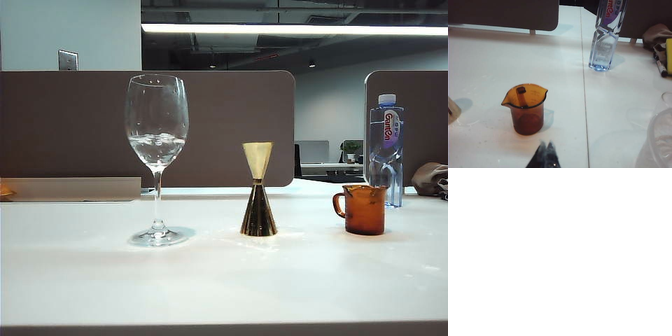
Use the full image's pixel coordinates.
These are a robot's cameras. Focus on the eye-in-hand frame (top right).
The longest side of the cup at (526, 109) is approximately 8 centimeters.
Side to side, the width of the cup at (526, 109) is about 6 centimeters.
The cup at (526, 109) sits 22 centimeters from the camera.
